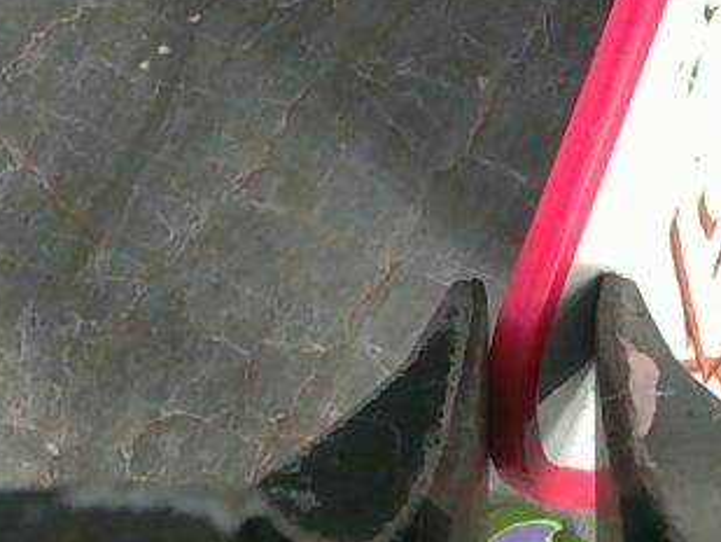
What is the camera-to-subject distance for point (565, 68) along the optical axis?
1.150 feet

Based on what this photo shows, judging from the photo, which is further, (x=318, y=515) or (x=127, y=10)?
(x=127, y=10)

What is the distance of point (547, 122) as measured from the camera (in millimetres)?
351

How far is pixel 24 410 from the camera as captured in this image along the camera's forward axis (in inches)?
12.56

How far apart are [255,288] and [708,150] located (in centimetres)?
19.6

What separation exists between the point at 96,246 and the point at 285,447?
0.085m

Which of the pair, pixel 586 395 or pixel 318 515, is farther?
pixel 586 395

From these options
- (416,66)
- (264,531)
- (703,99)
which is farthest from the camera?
(416,66)

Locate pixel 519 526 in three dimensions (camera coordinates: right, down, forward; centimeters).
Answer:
(5.4, 8.4, 34.0)

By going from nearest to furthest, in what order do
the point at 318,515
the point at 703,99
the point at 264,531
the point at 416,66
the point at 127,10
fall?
the point at 264,531 < the point at 318,515 < the point at 703,99 < the point at 127,10 < the point at 416,66

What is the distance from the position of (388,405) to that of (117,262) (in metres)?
0.234

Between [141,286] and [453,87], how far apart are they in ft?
0.387

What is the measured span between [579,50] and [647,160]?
224 mm

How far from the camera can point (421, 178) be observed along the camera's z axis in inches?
13.44

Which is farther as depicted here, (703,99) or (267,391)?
(267,391)

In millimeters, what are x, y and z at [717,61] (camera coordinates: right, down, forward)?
(56, -33, 151)

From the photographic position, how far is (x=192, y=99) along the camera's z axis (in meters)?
0.323

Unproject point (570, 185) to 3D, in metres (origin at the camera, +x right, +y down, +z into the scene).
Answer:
(0.028, -0.011, 0.131)

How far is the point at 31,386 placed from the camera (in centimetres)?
31.9

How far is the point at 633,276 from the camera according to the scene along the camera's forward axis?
148mm

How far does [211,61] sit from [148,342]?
0.287ft

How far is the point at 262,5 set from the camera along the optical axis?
325 mm

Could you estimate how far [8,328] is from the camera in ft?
1.039
